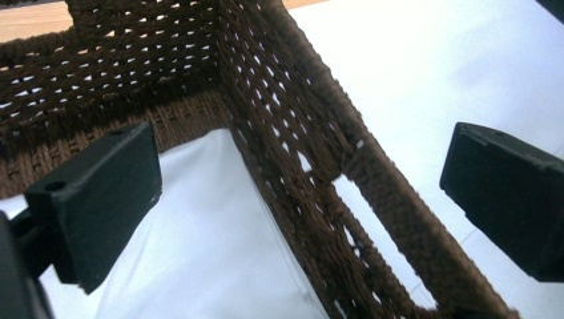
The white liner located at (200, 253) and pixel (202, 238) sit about 0.9 cm from each other.
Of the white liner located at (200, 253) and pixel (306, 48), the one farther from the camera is the white liner located at (200, 253).
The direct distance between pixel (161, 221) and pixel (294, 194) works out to 8.6 cm.
